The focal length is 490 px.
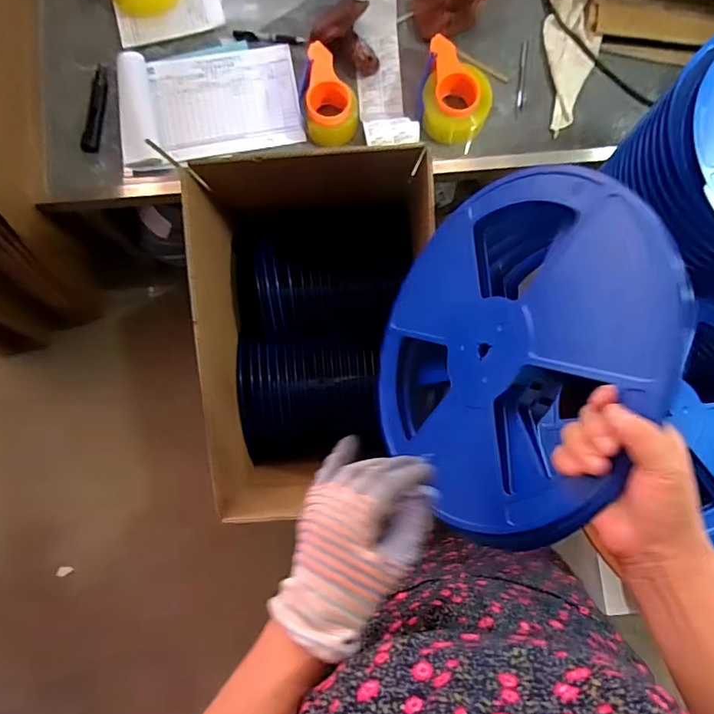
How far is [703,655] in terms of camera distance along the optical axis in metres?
0.29

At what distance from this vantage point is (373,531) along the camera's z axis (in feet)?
1.06

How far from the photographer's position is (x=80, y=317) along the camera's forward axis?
1.28 m

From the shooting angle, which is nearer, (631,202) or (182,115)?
(631,202)

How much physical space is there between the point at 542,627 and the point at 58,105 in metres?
1.13

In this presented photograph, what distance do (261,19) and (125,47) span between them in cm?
25.7

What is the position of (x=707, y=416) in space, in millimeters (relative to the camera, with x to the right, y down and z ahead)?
(451, 80, 614)

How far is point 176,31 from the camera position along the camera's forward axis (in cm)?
97.7

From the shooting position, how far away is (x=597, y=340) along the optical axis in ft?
1.29

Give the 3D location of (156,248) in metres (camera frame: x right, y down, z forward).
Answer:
(-0.471, -0.246, 1.189)

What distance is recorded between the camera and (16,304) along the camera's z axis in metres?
1.13

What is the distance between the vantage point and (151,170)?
984 millimetres

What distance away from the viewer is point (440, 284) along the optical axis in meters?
0.53

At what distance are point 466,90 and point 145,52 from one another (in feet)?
1.95

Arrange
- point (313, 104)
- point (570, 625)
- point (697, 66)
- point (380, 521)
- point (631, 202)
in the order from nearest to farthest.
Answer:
point (380, 521)
point (631, 202)
point (570, 625)
point (697, 66)
point (313, 104)

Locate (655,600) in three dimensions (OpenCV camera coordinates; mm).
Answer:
(204, 167, 313)

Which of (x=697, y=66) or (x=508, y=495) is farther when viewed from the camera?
(x=697, y=66)

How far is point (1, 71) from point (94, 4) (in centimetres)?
25.1

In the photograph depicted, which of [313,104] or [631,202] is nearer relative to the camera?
[631,202]

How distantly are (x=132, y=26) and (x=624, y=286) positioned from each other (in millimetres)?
1015

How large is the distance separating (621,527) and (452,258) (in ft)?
1.00

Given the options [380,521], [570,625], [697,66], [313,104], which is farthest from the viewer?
[313,104]

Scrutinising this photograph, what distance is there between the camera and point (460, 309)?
1.639 feet
